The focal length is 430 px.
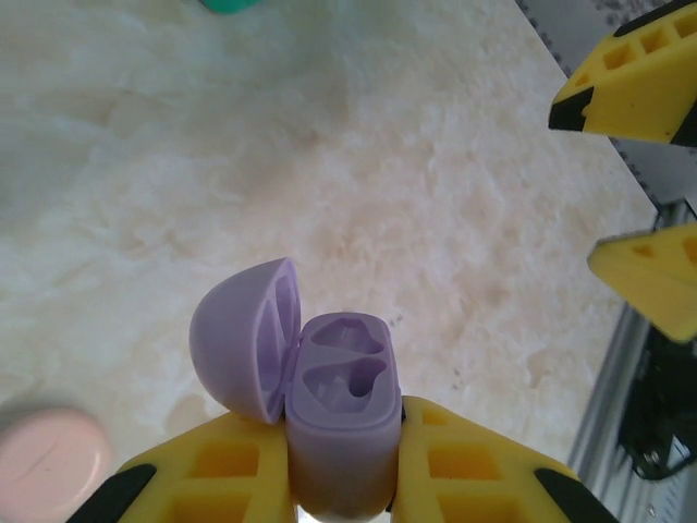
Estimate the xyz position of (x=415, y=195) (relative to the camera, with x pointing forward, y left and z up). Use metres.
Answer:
(0.365, -0.063, 0.059)

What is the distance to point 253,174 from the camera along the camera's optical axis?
0.968 feet

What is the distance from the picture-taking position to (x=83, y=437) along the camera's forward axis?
19.9 centimetres

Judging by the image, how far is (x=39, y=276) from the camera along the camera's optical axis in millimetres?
221

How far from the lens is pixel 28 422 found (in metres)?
0.193

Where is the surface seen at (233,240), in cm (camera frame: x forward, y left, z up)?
(27.8, 7.0, 1.6)

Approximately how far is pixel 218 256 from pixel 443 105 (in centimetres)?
27.0

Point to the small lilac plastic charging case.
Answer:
(340, 414)

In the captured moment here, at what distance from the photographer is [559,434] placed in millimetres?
385

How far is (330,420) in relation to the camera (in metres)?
0.067

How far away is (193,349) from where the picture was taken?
0.071 meters

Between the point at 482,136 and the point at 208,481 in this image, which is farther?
the point at 482,136

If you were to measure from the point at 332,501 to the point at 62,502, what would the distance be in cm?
18.5

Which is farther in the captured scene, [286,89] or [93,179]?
[286,89]

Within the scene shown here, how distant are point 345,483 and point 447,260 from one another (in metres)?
0.313

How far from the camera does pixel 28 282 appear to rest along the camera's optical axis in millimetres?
218

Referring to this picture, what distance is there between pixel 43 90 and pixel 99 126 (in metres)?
0.033

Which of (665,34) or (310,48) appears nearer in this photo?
(665,34)
